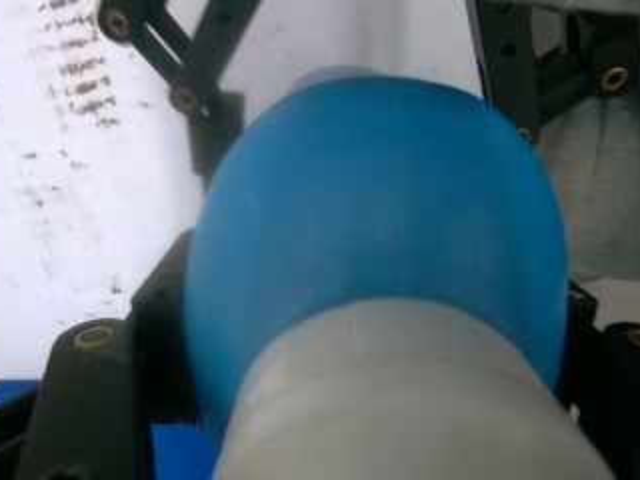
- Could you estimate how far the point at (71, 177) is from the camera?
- approximately 10.6 inches
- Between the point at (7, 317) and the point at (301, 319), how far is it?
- approximately 13.4 inches
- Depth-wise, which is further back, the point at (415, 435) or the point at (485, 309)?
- the point at (485, 309)
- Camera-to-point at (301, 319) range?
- approximately 2.9 inches
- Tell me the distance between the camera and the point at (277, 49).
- approximately 9.2 inches
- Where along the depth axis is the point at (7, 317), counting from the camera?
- approximately 12.5 inches
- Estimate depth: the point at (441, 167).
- approximately 3.1 inches
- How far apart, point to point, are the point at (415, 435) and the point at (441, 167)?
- approximately 1.9 inches
